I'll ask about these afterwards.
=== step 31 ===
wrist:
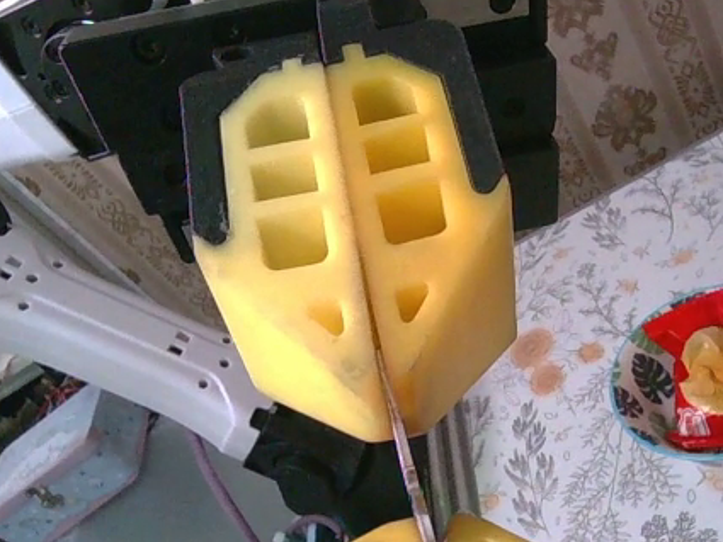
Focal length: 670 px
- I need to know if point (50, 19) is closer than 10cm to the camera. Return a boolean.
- false
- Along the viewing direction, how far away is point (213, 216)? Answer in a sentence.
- The distance between the camera and point (213, 216) comes out to 10.7cm.
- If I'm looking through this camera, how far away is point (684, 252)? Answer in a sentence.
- From the viewpoint of this photo, point (684, 252) is 50.1cm away.
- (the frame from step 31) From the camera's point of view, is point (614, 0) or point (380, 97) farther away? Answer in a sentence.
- Between point (380, 97) and point (614, 0), the object deeper in the scene is point (614, 0).
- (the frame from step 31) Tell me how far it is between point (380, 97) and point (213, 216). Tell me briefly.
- Straight-line distance, point (380, 97) to point (213, 216): 3.7cm.
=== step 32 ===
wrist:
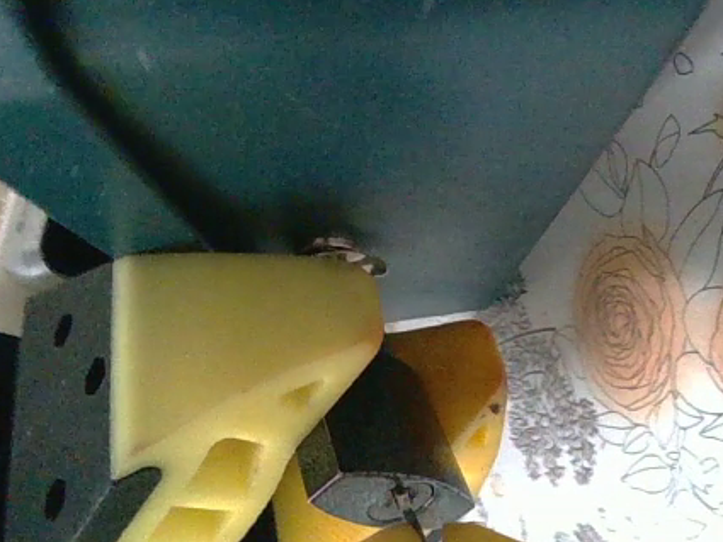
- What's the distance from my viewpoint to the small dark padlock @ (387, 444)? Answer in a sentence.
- From the viewpoint of this photo, the small dark padlock @ (387, 444) is 9.5cm away.
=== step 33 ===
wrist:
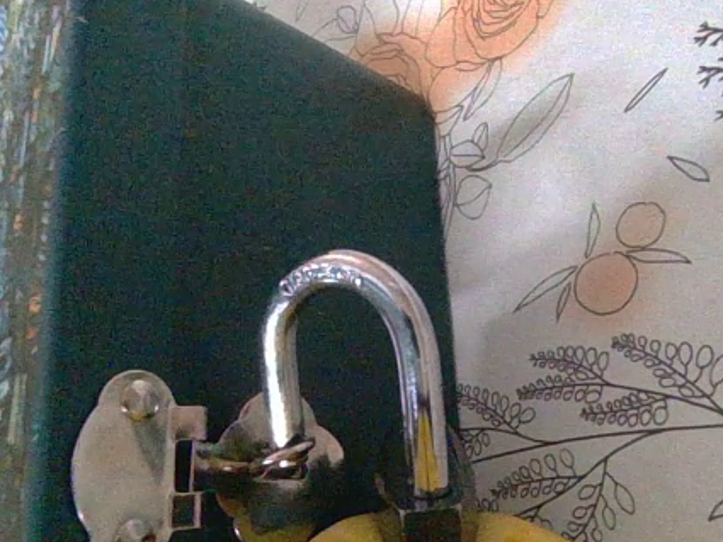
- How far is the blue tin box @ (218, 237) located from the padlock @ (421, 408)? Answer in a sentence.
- Between the blue tin box @ (218, 237) and the padlock @ (421, 408), the distance is 3.9cm.
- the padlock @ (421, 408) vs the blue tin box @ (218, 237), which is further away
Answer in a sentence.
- Measured from the camera, the farther of the padlock @ (421, 408) and the blue tin box @ (218, 237) is the blue tin box.
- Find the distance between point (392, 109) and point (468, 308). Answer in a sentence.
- The distance separating point (392, 109) and point (468, 308) is roughly 4.3cm.
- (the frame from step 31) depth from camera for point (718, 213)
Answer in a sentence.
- The photo places point (718, 213) at a depth of 50.8cm.
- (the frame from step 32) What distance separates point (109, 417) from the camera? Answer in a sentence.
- Along the camera's viewing axis, point (109, 417) is 8.8cm out.
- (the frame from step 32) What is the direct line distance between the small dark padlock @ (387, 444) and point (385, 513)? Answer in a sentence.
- The small dark padlock @ (387, 444) and point (385, 513) are 1.2cm apart.
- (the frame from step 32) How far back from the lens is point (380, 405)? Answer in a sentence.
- The photo places point (380, 405) at a depth of 9.9cm.
